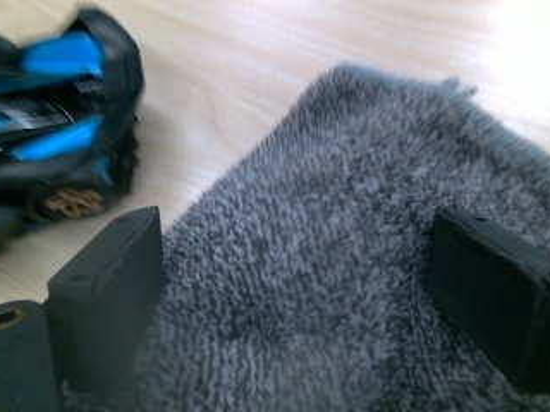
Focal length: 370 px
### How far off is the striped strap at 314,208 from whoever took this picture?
No striped strap visible.

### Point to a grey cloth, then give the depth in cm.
346,239, 10cm

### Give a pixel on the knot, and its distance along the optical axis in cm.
Not in view.

